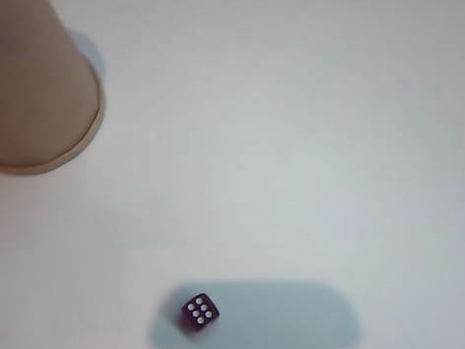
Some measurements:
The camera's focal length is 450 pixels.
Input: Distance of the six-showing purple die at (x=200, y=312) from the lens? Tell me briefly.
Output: Somewhere near 18 centimetres.
